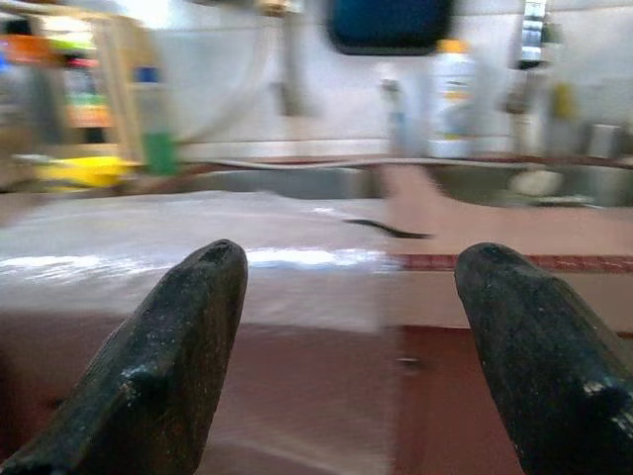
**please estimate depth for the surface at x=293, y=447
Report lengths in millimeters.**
roughly 516 mm

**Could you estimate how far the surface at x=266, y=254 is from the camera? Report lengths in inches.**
roughly 15.6 in

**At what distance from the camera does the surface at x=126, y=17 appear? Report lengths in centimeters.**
roughly 73.7 cm

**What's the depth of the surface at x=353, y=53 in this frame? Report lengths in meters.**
roughly 0.830 m

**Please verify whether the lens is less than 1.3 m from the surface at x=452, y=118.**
yes

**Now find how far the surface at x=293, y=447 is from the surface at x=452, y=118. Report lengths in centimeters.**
roughly 65.1 cm

